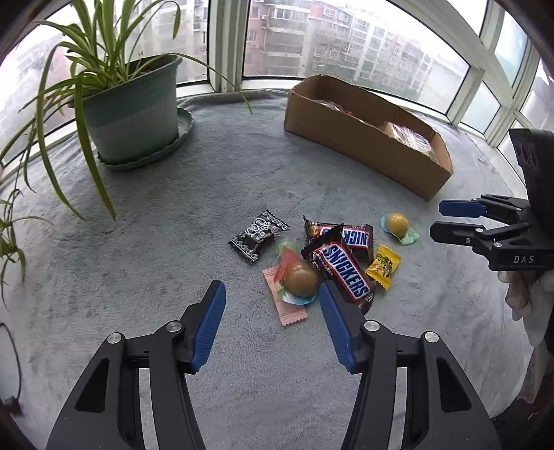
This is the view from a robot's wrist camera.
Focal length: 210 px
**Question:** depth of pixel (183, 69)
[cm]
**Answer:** 29.3 cm

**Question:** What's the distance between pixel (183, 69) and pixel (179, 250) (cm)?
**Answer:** 35.7 cm

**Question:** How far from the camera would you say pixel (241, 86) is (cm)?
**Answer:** 34.2 cm

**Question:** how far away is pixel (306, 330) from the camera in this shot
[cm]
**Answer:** 15.0 cm

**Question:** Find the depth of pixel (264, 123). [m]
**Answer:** 0.295 m

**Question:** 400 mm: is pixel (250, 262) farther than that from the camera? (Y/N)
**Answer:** N

